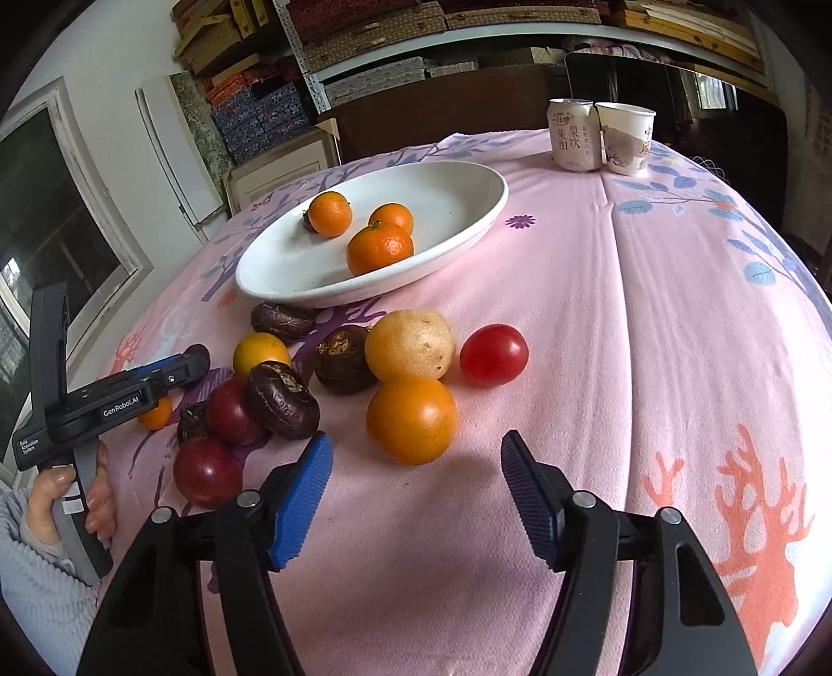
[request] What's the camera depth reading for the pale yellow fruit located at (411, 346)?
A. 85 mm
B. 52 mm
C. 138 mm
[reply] C
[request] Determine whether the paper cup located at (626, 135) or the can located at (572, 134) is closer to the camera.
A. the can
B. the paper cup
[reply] B
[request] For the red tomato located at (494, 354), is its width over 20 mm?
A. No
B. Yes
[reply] B
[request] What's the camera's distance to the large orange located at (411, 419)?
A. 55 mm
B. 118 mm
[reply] B
